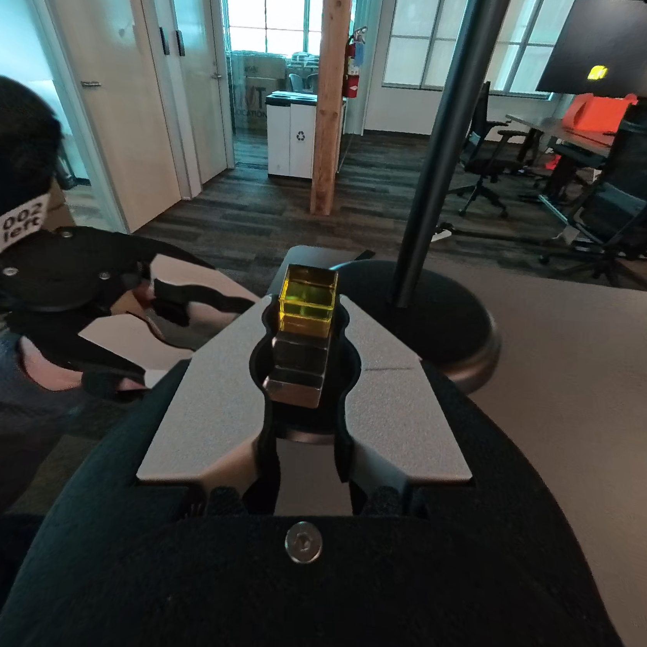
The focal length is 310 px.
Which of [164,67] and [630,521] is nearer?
[630,521]

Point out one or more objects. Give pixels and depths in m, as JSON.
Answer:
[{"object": "yellow cube", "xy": [307, 303], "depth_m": 0.136}]

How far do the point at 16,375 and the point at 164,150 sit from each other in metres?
2.981

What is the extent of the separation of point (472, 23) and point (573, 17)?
20.297 ft

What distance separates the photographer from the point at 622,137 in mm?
1845

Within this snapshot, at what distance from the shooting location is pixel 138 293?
20.4 centimetres

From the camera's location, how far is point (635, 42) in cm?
422.0

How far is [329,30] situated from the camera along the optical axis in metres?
2.099

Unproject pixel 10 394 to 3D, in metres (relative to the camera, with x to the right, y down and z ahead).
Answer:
(-0.225, 0.051, 0.211)

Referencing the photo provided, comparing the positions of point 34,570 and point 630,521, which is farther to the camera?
point 630,521

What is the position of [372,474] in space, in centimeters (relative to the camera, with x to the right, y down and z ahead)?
(1.0, 3.3, 6.9)

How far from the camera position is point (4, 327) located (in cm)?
143.5

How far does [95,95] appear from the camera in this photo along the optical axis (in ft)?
5.903

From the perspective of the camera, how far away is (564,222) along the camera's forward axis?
3200 millimetres

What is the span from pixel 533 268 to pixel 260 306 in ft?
9.188

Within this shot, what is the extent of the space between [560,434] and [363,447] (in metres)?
0.322

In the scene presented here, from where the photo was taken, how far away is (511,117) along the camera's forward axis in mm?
4046

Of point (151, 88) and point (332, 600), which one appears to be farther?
point (151, 88)
